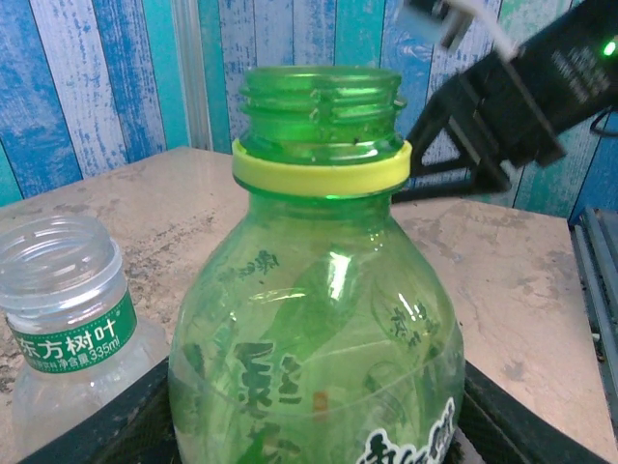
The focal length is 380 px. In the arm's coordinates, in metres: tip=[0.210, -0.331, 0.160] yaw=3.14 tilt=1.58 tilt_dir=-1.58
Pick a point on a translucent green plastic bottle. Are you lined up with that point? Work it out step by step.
Translucent green plastic bottle: at (319, 345)
Spot straight below the gripper: (313, 363)
Error right in the picture ≈ 0.000 m
Error up in the picture ≈ -0.021 m, ignoring height (the point only appears above the landing spot because of the viewpoint)
Picture right, in the arm's axes = (cos(yaw), sin(yaw)) = (cos(3.14), sin(3.14)) = (-1.000, 0.002)
Picture up, in the arm's axes = (-sin(yaw), cos(yaw)) = (-0.002, -1.000)
Move = error right * picture right + error up * picture up = 0.000 * (-1.000, 0.002) + (-0.021) * (-0.002, -1.000) = (0.000, 0.021) m
Goal = tip + move = (0.210, -0.331) + (0.000, 0.021) = (0.210, -0.310) m
Distance to move = sqrt(0.000^2 + 0.021^2) = 0.021 m
Lined up (within 0.02 m)? 0.021 >= 0.02, so no
